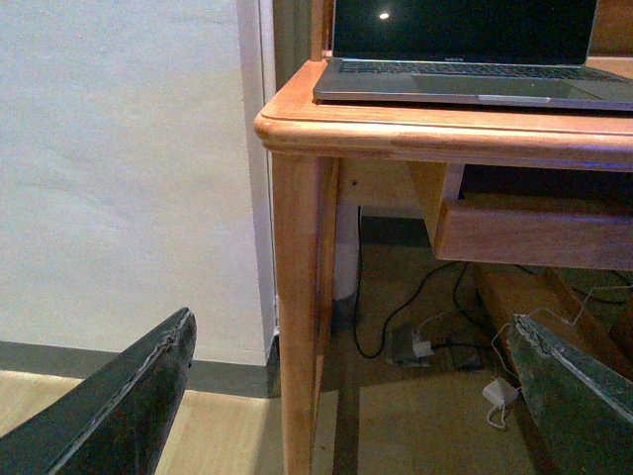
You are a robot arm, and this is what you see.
Is the spot at pixel column 161, row 375 nearer to the point the photo was taken from than the spot at pixel column 484, row 153? (Y/N)
Answer: Y
how far apart the spot at pixel column 482, row 417 and the spot at pixel column 390, row 19
Round it.
Answer: 87 cm
Depth-wise, the spot at pixel column 482, row 417 or the spot at pixel column 390, row 19: which comes first?
Answer: the spot at pixel column 390, row 19
Compute the depth of the spot at pixel column 217, row 186 in camera coordinates. Round it.
Answer: 65 cm
From this vantage point, how far off is the spot at pixel column 181, row 115? Round it.
Answer: 59 cm
For this image, determine the depth of the spot at pixel column 259, row 193. Round it.
Answer: 67 cm
What's the 3D distance the spot at pixel column 181, row 115 to the spot at pixel column 259, row 193? Round it.
Answer: 17 cm
